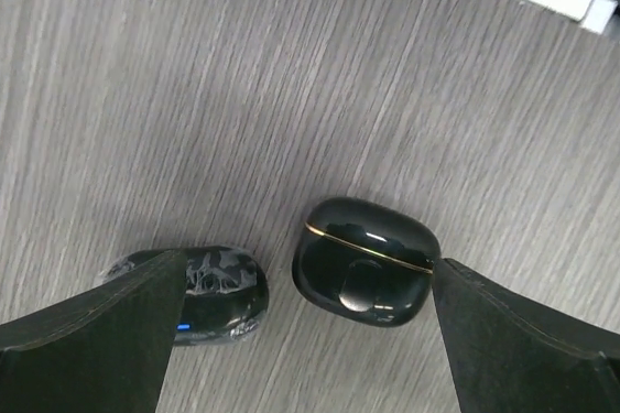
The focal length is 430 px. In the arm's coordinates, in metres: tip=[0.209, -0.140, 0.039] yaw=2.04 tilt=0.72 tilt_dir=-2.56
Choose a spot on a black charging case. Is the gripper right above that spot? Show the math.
Black charging case: pixel (363, 257)
Spot straight below the gripper: (309, 263)
Offset right in the picture ≈ 0.020 m
Offset up in the picture ≈ 0.003 m
Picture right, in the arm's axes = (cos(yaw), sin(yaw)) = (cos(2.04), sin(2.04)) = (-0.452, 0.892)
Picture up, in the arm's axes = (-sin(yaw), cos(yaw)) = (-0.892, -0.452)
Move = offset right * picture right + offset up * picture up = 0.020 * (-0.452, 0.892) + 0.003 * (-0.892, -0.452) = (-0.012, 0.016) m
New position = tip + move = (0.209, -0.140) + (-0.012, 0.016) = (0.197, -0.124) m
Length of the move = sqrt((-0.012)^2 + 0.016^2) = 0.02000 m
Lined up (within 0.02 m)? 0.02000 >= 0.02, so no
